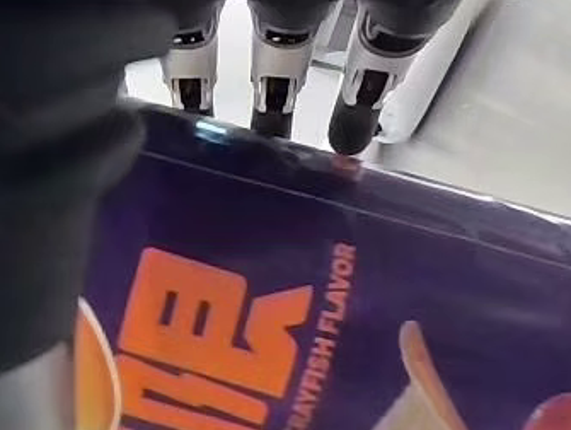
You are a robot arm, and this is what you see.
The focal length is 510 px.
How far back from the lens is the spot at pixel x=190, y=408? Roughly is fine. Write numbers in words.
Nine centimetres.
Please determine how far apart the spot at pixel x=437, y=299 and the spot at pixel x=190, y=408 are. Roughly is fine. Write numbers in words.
Five centimetres.
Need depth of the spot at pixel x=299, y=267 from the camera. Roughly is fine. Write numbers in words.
Ten centimetres.
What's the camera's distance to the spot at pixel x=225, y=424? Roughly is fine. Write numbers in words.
Ten centimetres.
